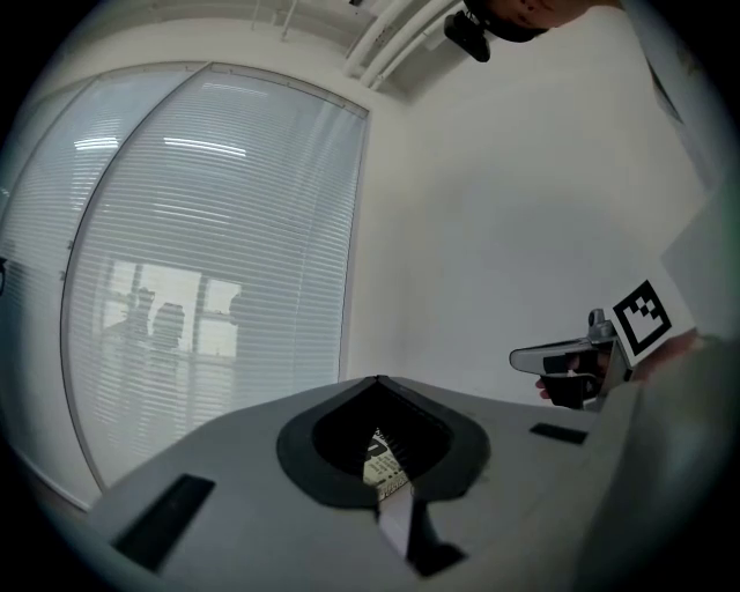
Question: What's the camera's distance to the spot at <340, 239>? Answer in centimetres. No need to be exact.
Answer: Approximately 63 centimetres.

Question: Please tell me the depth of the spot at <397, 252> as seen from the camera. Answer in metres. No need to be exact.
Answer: Approximately 0.74 metres.

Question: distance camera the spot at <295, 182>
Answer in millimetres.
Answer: Approximately 544 millimetres.

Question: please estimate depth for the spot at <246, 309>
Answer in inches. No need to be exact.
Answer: Approximately 18 inches.

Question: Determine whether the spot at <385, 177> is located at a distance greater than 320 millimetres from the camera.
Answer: Yes.

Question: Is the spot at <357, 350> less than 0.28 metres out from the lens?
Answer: No.

